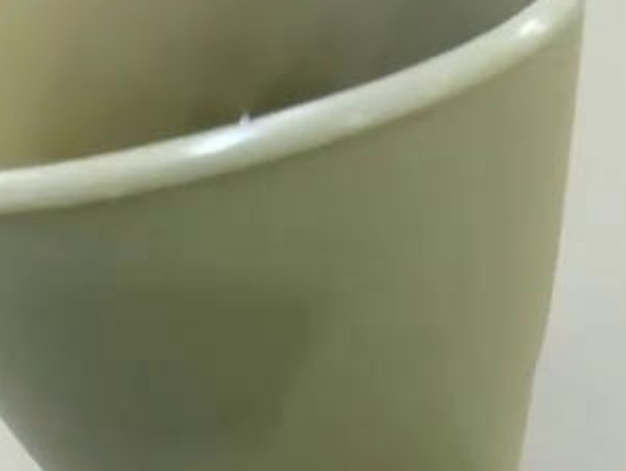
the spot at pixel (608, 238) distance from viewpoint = 27.9cm
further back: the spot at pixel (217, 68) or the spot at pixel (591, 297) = the spot at pixel (591, 297)
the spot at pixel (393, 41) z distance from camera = 10.9cm
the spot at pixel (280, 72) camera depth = 11.6cm
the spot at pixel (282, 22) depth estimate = 11.3cm
